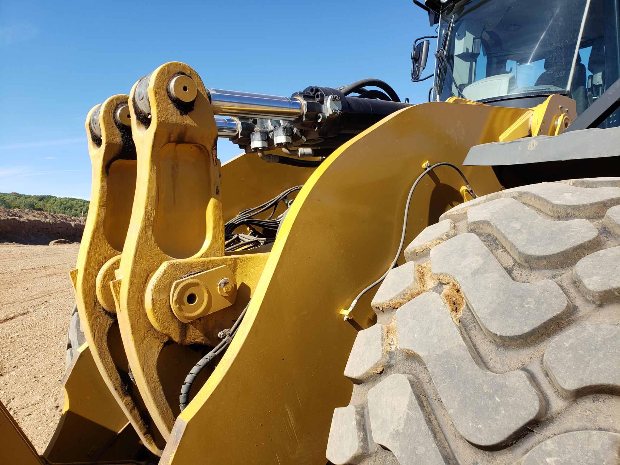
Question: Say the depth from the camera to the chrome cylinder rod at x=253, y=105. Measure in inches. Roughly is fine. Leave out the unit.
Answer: 130

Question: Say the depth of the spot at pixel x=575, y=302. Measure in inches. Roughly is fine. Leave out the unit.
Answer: 89

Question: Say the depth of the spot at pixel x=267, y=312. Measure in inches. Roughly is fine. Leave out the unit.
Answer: 110

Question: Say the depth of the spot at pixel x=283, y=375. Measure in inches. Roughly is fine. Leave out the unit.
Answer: 112

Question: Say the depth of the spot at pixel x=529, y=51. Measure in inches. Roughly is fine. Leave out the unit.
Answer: 167

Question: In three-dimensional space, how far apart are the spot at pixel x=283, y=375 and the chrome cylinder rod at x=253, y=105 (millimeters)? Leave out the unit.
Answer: 1425

